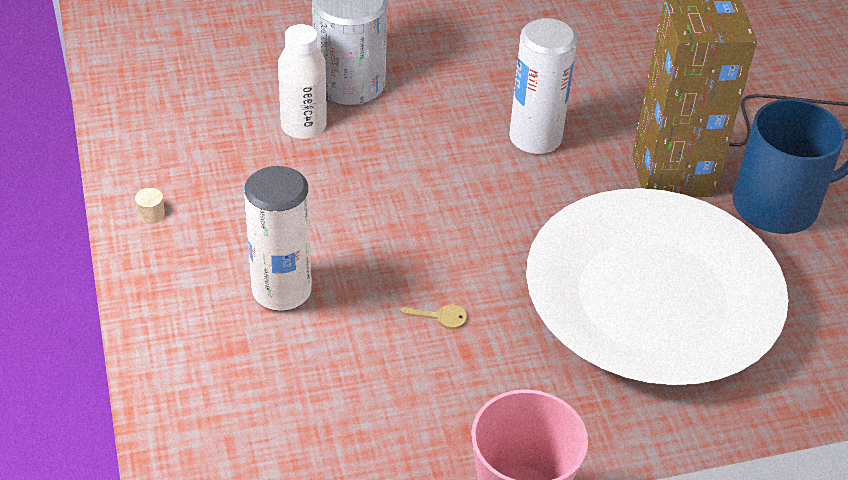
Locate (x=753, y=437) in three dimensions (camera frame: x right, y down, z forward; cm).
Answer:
(27.4, 16.4, 114.3)

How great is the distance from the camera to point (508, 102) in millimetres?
1420

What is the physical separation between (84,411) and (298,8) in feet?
2.380

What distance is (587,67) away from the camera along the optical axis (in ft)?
4.804

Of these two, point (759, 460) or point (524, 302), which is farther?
point (524, 302)

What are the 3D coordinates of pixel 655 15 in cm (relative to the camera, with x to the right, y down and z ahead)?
(25.8, -25.0, 153.1)

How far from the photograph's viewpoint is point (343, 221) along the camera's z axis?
4.246ft

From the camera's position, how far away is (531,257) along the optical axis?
123.9 centimetres

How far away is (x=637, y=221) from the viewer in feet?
4.247

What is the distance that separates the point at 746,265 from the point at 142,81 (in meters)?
0.636

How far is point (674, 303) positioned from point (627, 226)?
0.315ft

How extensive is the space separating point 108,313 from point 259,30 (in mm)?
415

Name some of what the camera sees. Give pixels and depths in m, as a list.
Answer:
- bottle (302,84): 1.319 m
- can (542,85): 1.298 m

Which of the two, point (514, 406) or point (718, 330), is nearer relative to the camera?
point (514, 406)

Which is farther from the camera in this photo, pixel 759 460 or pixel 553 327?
pixel 553 327

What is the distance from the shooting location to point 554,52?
4.171 ft

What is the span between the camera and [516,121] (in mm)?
1348

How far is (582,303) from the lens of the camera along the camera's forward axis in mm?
1231
